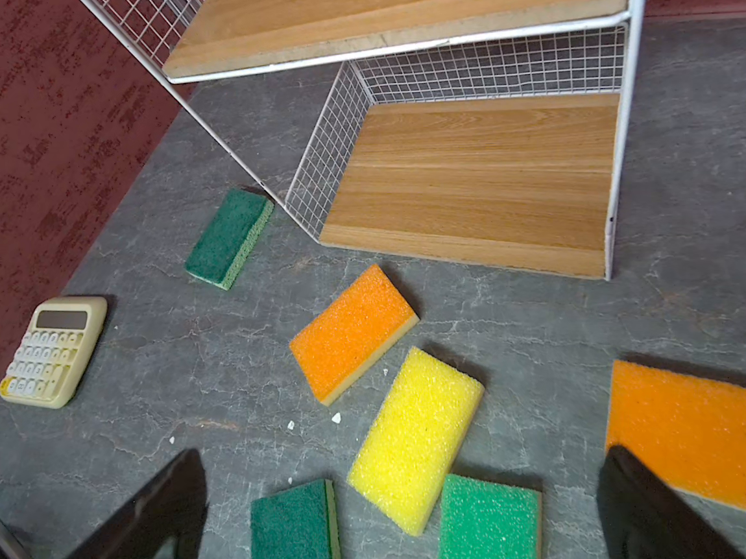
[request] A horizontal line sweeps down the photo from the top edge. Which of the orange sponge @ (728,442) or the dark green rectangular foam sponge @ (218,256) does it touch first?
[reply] The dark green rectangular foam sponge.
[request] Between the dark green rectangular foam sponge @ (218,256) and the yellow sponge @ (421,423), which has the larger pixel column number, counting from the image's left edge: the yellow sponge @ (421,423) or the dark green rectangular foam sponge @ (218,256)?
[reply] The yellow sponge.
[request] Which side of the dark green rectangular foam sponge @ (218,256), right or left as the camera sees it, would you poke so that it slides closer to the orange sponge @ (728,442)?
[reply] Left.
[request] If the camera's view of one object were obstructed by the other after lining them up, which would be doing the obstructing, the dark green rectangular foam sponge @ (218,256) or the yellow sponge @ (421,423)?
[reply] The yellow sponge.
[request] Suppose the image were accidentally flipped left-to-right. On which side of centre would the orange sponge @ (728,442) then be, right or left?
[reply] Left.
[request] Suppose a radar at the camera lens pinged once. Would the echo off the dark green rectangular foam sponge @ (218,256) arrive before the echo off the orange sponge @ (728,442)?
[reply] No.
